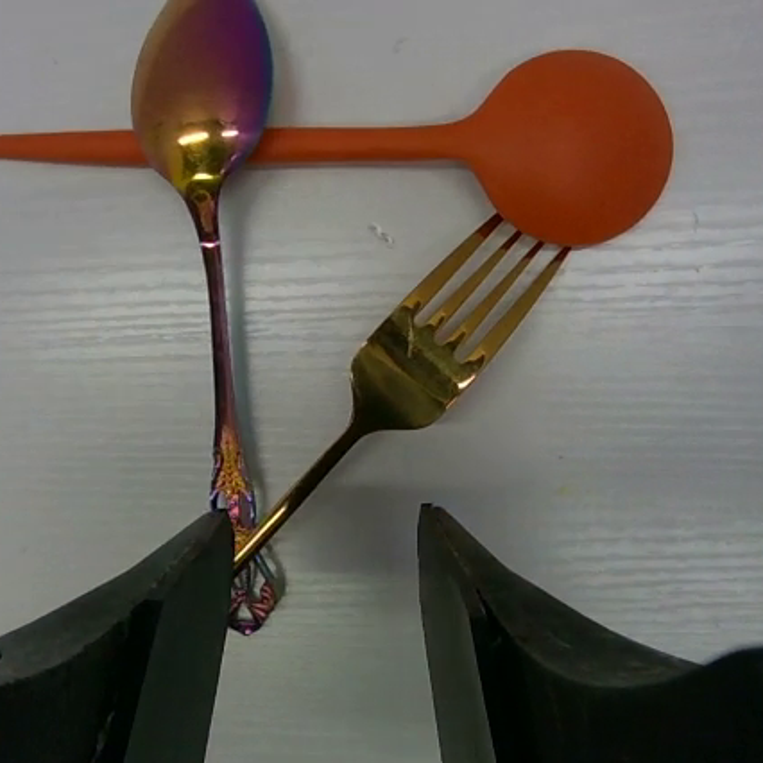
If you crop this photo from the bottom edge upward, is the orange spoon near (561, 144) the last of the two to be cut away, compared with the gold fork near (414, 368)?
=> yes
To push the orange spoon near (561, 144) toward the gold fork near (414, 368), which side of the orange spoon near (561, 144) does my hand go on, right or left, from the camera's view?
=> right
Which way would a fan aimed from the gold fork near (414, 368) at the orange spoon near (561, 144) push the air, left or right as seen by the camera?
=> right
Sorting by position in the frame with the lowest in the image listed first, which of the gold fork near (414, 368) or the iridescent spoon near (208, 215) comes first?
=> the gold fork
